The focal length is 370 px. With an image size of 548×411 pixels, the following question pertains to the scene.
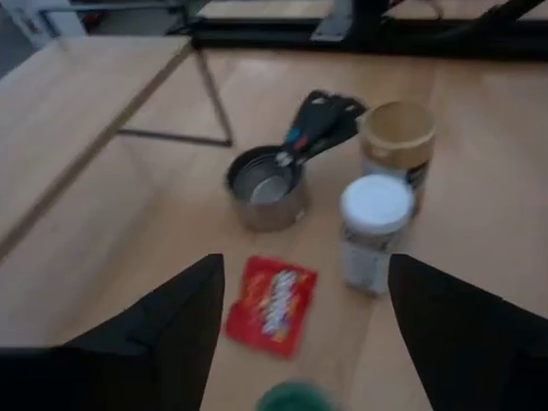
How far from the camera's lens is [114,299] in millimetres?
369

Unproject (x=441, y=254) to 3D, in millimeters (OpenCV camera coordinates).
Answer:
(153, 45, 338)

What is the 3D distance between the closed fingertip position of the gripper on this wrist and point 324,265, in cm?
24.8

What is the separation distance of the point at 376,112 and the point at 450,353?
0.849 ft

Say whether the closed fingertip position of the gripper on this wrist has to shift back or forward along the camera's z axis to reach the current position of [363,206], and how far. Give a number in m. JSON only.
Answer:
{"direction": "forward", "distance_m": 0.141}

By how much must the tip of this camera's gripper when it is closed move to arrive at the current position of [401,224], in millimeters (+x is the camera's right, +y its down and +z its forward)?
(75, -8, 137)

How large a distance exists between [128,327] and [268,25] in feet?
2.223

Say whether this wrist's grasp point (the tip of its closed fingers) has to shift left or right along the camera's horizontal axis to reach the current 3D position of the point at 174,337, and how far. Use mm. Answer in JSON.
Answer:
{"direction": "left", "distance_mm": 29}

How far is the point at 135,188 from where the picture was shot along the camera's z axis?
470mm

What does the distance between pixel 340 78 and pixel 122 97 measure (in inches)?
13.01

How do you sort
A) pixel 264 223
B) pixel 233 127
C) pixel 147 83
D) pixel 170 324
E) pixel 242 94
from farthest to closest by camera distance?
pixel 242 94 > pixel 233 127 > pixel 264 223 > pixel 147 83 > pixel 170 324

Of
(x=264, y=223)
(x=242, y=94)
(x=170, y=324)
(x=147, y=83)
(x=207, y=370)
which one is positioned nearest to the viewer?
(x=170, y=324)

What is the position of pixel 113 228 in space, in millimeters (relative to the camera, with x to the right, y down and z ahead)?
(-188, 27, 432)

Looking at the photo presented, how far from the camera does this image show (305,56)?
1.959 ft

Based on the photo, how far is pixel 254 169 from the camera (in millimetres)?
399

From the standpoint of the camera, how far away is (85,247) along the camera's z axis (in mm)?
421

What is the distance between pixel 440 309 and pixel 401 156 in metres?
0.218

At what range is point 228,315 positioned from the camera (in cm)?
32.5

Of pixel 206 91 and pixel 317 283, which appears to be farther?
pixel 206 91

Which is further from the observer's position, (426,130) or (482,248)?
(482,248)

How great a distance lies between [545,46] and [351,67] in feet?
0.821

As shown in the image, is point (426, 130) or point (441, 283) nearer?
point (441, 283)

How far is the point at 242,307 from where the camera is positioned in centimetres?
32.5

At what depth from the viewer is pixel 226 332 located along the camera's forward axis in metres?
0.318

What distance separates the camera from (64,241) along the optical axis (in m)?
0.433

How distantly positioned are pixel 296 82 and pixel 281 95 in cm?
3.6

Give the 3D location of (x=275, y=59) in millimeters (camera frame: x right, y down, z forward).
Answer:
(3, -238, 606)
